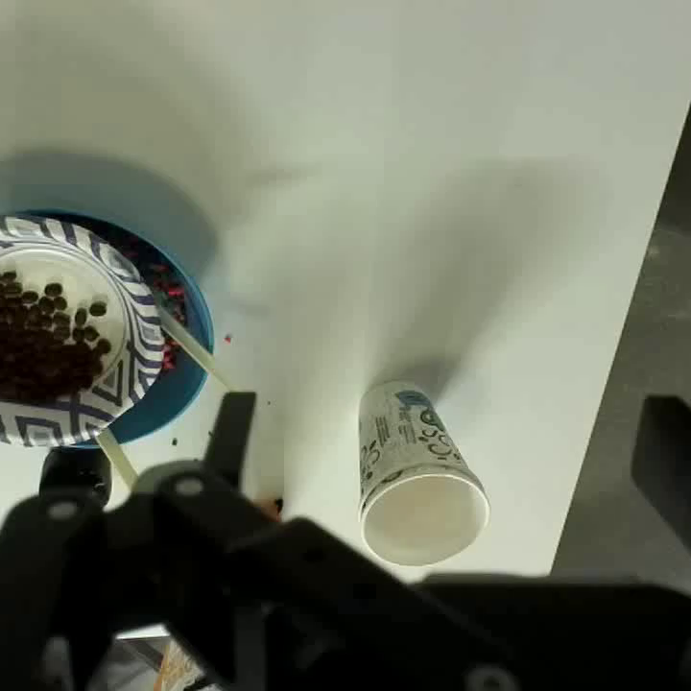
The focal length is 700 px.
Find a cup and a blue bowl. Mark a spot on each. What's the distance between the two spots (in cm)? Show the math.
Cup: at (413, 433), depth ≈ 50.7 cm
Blue bowl: at (168, 397), depth ≈ 49.4 cm
Offset in the image plane ≈ 17.5 cm
Depth offset = 50.7 - 49.4 = 1.3 cm
Distance = sqrt(offset in the image plane^2 + depth offset^2) = sqrt(17.5^2 + 1.3^2) = 17.5 cm
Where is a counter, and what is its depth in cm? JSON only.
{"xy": [509, 78], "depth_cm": 44.8}
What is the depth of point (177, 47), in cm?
42.1
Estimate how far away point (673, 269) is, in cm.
142.9
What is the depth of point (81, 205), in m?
0.468
